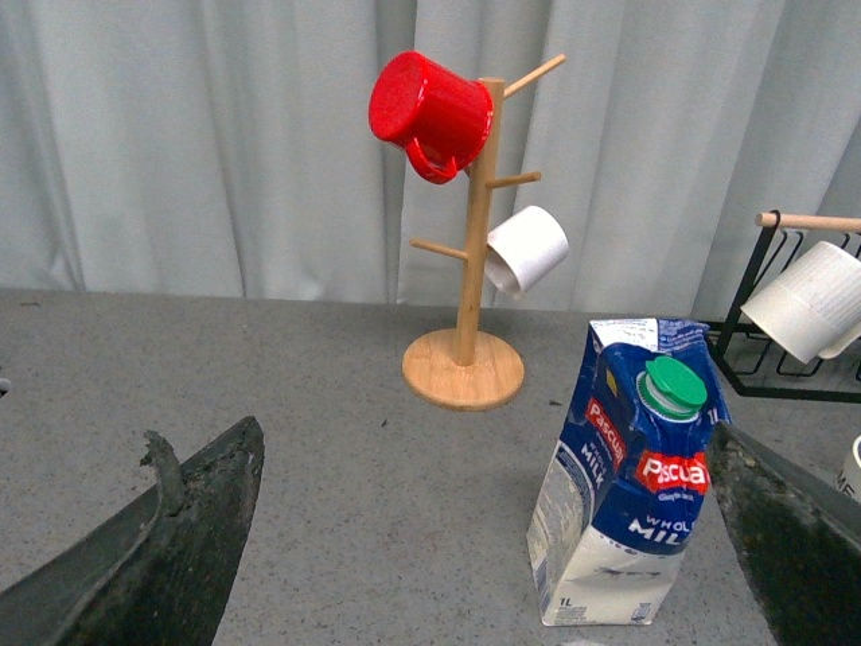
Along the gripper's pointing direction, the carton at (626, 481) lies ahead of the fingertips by 0.12 metres.
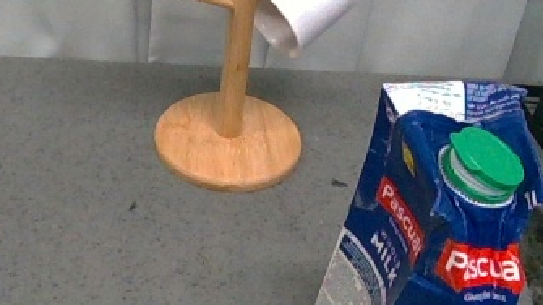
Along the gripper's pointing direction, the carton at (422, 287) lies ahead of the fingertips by 0.12 metres.
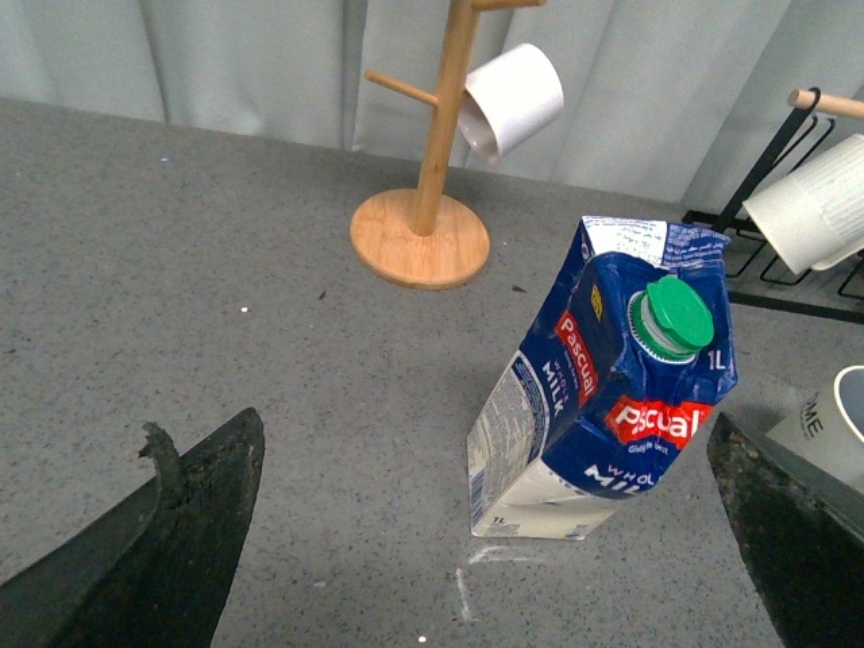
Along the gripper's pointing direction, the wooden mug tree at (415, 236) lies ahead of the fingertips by 0.39 metres.
